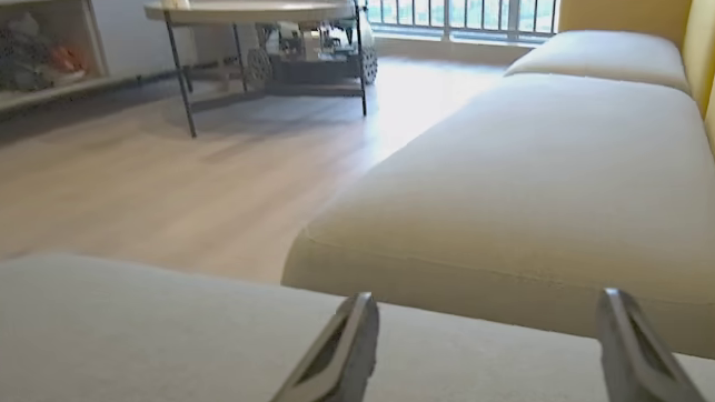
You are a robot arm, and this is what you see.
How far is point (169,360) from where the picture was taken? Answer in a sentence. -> I'd say 1.4 ft.
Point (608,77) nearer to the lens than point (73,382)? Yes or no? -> No
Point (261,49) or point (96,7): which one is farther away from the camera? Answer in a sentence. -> Point (261,49) is further away.
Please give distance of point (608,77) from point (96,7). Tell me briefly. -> About 6.6 ft apart.
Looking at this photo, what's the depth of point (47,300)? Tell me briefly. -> Estimated at 1.8 ft.
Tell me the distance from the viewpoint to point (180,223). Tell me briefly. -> Roughly 5.1 ft.
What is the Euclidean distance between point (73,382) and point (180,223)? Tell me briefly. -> ~3.8 ft
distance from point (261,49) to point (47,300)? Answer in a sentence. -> It comes to 8.1 ft.
